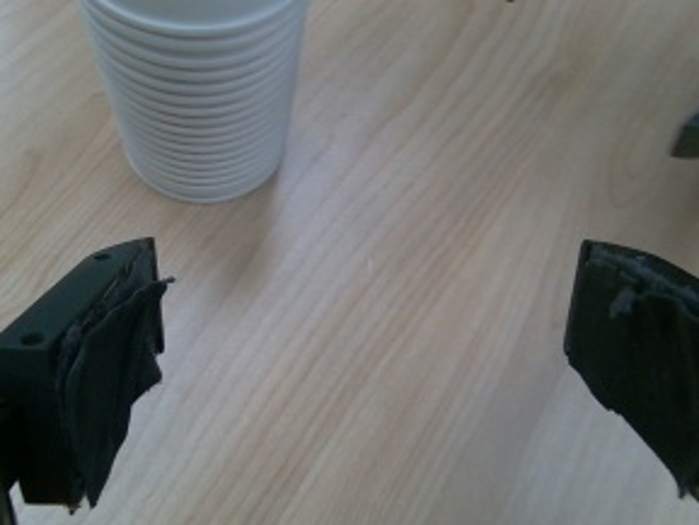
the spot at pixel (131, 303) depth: 8.3 cm.
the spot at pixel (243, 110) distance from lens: 17.4 cm.
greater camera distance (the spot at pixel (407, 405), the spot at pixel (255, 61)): The spot at pixel (407, 405).
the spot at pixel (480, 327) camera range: 22.4 cm.
